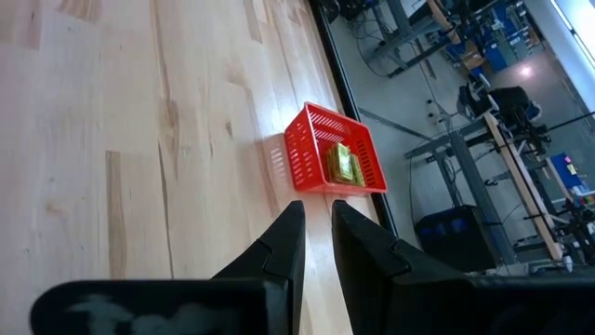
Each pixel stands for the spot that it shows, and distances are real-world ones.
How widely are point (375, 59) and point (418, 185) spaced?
1.48 m

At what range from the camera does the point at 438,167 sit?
365.4 cm

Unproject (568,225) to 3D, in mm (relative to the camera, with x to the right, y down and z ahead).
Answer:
(2274, 490, 2498)

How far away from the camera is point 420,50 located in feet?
11.72

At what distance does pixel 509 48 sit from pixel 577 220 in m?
2.22

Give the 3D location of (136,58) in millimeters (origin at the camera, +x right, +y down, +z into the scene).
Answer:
(-157, -107, 297)

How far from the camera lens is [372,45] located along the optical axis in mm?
3448

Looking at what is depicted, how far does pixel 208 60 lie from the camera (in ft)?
1.21

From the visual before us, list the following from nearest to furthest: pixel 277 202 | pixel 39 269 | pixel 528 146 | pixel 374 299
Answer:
pixel 374 299 → pixel 39 269 → pixel 277 202 → pixel 528 146

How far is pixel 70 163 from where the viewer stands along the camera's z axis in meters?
0.22

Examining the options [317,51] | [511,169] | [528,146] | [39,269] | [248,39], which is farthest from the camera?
[528,146]

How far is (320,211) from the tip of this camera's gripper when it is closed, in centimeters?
30.5

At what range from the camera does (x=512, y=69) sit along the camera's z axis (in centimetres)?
371.0

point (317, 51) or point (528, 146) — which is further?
point (528, 146)

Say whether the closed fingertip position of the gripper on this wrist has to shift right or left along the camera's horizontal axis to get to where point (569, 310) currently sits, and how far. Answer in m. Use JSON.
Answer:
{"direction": "right", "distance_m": 0.023}

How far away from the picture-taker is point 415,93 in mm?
4152

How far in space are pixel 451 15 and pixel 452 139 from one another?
1337 millimetres

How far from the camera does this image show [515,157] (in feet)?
7.69

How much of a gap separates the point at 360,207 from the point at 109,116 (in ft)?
1.20

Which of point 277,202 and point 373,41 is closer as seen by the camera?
point 277,202

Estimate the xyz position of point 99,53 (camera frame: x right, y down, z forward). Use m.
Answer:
(-0.178, -0.102, 0.271)

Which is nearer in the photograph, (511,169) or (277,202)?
(277,202)

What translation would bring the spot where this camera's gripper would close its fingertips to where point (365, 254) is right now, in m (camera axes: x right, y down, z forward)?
(0.006, 0.002, -0.039)

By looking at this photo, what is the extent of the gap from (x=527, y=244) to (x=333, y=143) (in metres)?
2.74

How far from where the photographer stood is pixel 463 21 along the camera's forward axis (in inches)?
118.37

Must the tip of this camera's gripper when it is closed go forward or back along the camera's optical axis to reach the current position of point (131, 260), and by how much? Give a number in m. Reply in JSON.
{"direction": "forward", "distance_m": 0.118}

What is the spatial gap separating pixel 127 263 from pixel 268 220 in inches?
5.87
